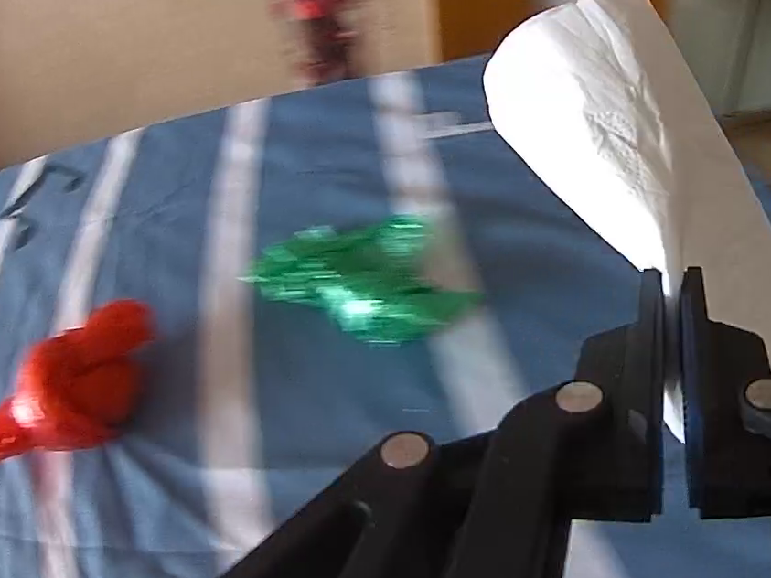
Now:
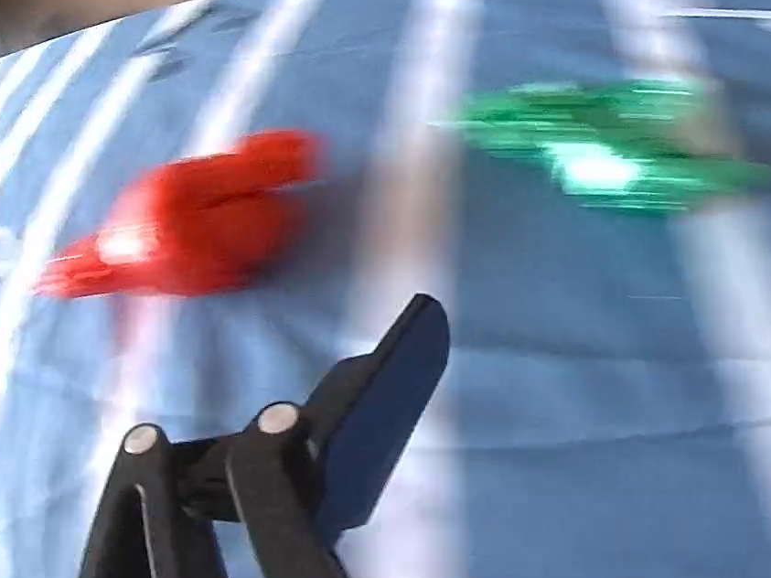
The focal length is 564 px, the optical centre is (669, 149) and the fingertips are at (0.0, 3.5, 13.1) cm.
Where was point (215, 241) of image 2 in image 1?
[92, 403]
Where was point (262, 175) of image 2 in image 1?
[115, 342]
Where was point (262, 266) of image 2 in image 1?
[129, 419]
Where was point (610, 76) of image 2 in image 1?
[377, 210]
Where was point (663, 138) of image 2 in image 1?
[396, 277]
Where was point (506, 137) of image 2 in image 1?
[294, 287]
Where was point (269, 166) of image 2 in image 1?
[120, 334]
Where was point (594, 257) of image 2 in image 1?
[370, 380]
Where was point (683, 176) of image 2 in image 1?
[407, 311]
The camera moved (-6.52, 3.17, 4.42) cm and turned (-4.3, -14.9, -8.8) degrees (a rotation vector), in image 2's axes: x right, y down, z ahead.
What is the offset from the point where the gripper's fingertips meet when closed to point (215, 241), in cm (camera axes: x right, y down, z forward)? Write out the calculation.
Match in image 1: (92, 403)
Lens distortion: too large to triangulate
Depth by eye ≈ 15.8 cm
Right of the camera ≈ -17.0 cm
Down from the camera ≈ 3.5 cm
Offset = (right, down, depth) - fingertips = (-17.0, 3.5, 15.8) - (0.0, 3.5, 13.1) = (-17.0, 0.0, 2.7) cm
Between the fingers? no
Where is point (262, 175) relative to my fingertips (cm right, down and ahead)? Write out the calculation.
Match in image 1: (115, 342)
Lens distortion: too large to triangulate
Depth by eye ≈ 18.4 cm
Right of the camera ≈ -16.5 cm
Down from the camera ≈ 1.0 cm
Offset = (right, down, depth) - fingertips = (-16.5, 1.0, 18.4) - (0.0, 3.5, 13.1) = (-16.5, -2.5, 5.3) cm
Between the fingers? no
